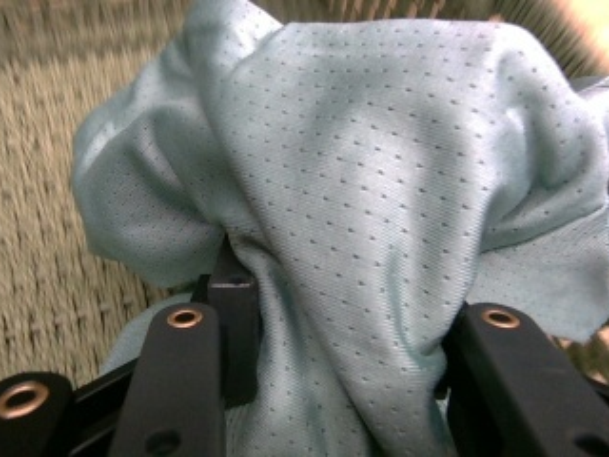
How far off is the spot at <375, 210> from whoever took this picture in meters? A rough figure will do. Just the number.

0.07

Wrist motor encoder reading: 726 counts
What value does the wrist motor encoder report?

726 counts

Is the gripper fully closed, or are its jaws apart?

Its jaws are apart

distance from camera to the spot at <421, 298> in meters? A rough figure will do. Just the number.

0.07

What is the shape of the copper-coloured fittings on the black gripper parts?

The copper-coloured fittings are round rings with a hole in the centre.

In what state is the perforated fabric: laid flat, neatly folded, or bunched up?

Bunched up

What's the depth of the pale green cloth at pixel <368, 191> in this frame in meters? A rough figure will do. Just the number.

0.08

